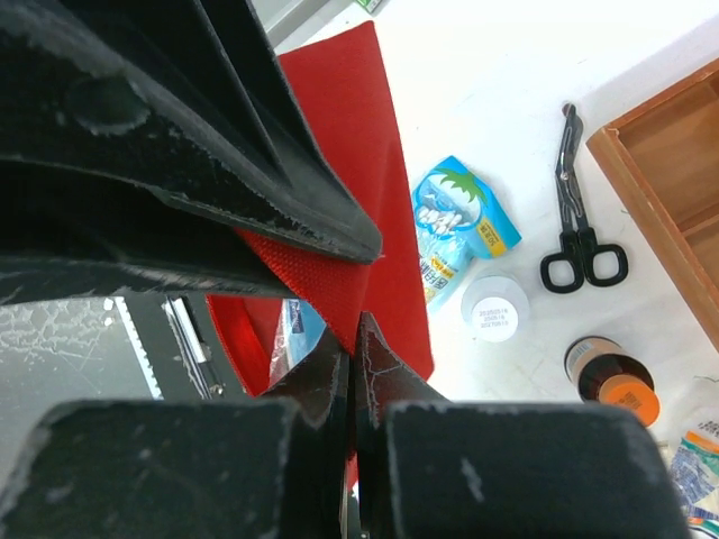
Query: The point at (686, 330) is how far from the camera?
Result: 32.4 centimeters.
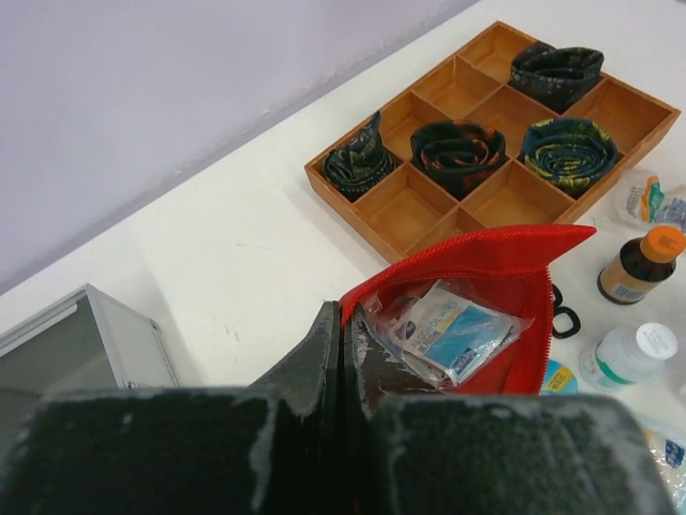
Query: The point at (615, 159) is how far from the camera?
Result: 43.9 centimeters.
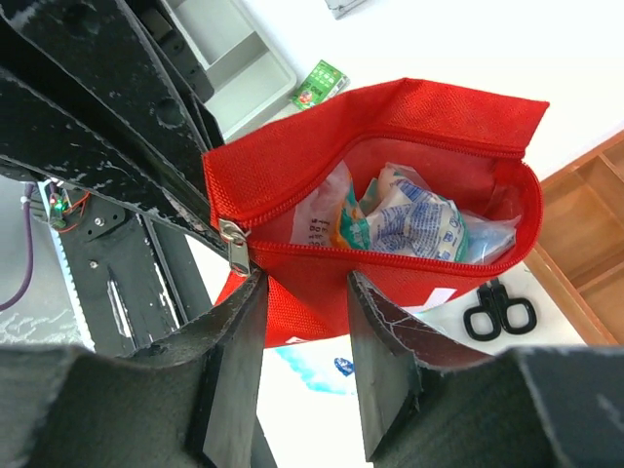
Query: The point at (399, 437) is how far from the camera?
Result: 7.0 centimeters.
